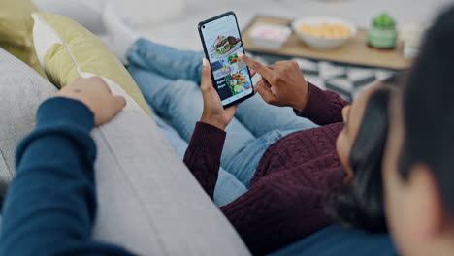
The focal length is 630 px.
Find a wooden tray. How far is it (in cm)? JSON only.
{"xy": [335, 54], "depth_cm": 189.7}
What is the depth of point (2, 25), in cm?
121.9
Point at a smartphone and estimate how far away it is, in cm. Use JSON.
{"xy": [226, 58], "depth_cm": 125.1}
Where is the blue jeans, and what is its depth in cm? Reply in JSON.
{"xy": [185, 109], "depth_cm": 144.4}
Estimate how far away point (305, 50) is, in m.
1.94
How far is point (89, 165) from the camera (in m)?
0.95
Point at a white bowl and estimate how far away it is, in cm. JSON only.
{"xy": [321, 40], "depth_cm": 188.3}
